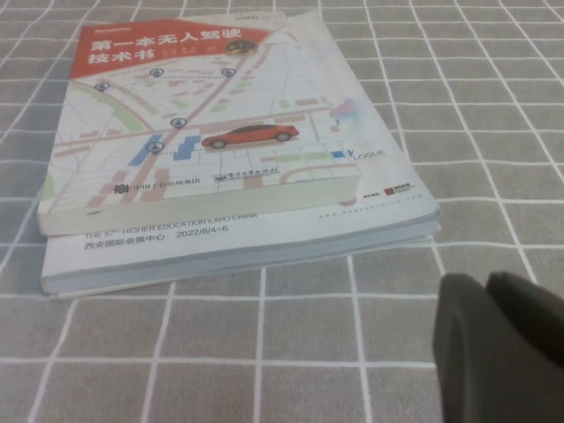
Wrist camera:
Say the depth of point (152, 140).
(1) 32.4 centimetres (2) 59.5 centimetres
(1) 32.4 centimetres
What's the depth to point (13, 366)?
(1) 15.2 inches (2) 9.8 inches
(2) 9.8 inches
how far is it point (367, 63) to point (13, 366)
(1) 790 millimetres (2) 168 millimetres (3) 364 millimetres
(3) 364 millimetres
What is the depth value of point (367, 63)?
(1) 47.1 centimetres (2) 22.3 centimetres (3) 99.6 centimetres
(1) 47.1 centimetres
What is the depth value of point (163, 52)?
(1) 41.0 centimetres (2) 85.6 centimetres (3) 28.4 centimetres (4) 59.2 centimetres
(1) 41.0 centimetres
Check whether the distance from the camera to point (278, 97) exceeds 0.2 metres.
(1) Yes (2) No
(1) Yes
